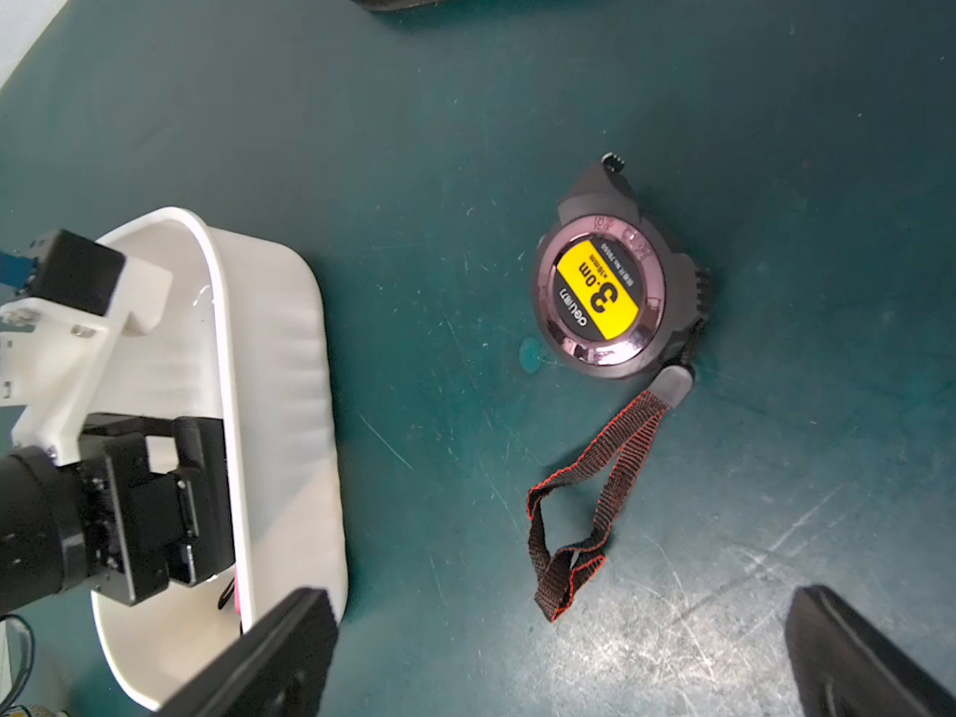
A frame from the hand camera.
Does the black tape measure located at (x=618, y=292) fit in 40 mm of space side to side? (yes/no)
No.
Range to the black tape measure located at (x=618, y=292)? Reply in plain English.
The range from the camera to the black tape measure located at (x=618, y=292) is 16.9 cm.
